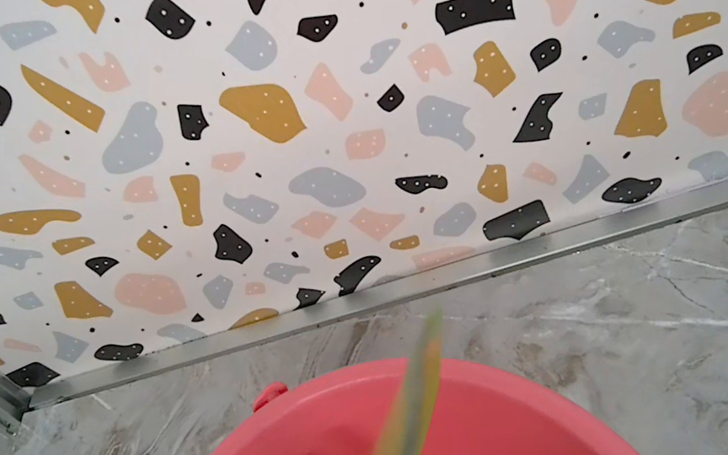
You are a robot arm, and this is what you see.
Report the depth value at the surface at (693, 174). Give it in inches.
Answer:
19.3 inches.
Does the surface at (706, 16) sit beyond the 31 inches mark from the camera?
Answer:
No.
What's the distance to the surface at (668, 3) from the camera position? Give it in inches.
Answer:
15.5 inches.
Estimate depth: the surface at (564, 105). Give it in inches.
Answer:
17.2 inches.
